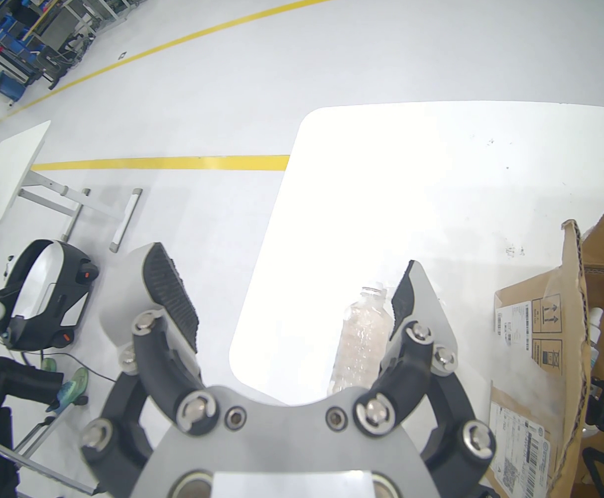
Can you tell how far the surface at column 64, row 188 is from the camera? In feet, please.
3.9 feet
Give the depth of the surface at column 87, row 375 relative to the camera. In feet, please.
4.2 feet
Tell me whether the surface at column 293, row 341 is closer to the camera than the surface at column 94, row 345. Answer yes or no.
yes
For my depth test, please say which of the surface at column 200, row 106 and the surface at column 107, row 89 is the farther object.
the surface at column 107, row 89
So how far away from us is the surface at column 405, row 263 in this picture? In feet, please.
1.2 feet
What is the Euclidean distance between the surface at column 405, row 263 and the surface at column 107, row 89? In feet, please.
11.0 feet
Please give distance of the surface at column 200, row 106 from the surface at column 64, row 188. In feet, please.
3.3 feet
